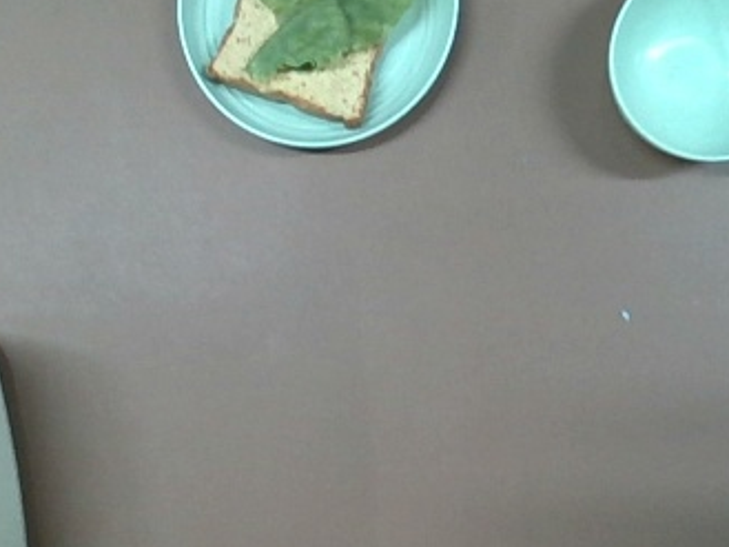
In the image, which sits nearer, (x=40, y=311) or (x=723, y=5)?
(x=723, y=5)

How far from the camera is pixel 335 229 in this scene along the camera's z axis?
643 millimetres

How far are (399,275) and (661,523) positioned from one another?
26.4cm

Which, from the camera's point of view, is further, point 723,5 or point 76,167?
point 76,167

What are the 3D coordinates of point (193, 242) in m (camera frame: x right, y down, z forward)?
(-0.129, -0.023, 0.648)

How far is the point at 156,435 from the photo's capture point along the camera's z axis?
2.117ft

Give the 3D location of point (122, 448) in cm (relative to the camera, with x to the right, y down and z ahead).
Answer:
(-18.7, 13.5, 64.6)

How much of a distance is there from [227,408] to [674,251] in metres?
0.347

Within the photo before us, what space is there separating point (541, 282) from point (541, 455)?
0.127 meters

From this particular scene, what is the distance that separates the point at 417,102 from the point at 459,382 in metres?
0.206

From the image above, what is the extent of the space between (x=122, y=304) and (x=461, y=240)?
26.0cm

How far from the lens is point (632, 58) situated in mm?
613

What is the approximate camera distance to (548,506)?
2.062 ft

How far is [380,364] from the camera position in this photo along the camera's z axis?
25.13 inches

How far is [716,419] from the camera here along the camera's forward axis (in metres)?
0.625

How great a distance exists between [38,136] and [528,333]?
398mm

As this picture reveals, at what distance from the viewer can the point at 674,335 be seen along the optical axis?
62.8 cm

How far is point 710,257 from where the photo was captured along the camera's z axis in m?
0.629

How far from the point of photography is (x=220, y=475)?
2.106ft

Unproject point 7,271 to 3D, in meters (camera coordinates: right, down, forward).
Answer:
(-0.277, -0.002, 0.655)
